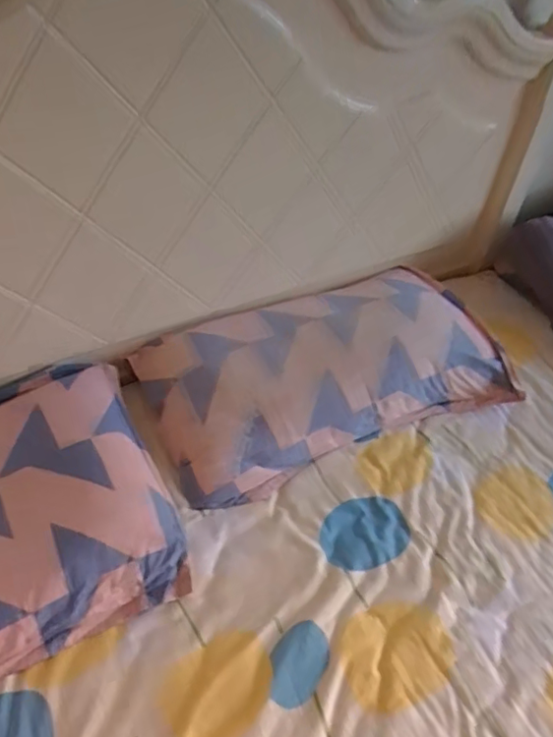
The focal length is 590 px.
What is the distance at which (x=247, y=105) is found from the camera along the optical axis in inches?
34.27

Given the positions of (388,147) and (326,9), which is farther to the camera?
(388,147)

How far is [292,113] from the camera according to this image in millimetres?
913

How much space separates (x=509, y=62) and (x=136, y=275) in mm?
757

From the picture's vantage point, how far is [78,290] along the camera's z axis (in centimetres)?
97.3

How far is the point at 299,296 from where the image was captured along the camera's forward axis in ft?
3.979

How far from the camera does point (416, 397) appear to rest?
3.490 feet

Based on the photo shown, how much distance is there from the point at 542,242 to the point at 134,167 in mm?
872

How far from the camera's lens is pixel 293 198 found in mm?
1052

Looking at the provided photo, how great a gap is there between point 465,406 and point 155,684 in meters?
0.713

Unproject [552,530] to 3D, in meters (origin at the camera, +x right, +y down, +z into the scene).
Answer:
(0.451, 0.265, 0.959)

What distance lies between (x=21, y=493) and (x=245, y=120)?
0.642m

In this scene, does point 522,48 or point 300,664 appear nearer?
point 300,664

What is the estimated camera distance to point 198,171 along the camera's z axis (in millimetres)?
927

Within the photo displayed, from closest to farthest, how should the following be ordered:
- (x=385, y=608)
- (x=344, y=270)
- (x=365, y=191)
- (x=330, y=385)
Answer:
(x=385, y=608) < (x=330, y=385) < (x=365, y=191) < (x=344, y=270)

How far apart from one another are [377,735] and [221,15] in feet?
3.050

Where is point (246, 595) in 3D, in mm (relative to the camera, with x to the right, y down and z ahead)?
(-44, 329, 851)

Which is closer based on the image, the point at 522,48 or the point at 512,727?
the point at 512,727

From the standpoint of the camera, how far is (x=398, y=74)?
0.970 metres

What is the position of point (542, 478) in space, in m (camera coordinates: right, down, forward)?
(0.472, 0.195, 1.041)

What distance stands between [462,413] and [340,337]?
29.2 cm

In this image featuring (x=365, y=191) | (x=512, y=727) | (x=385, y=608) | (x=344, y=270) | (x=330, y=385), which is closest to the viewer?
(x=512, y=727)

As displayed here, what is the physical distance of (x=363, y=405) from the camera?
3.373ft
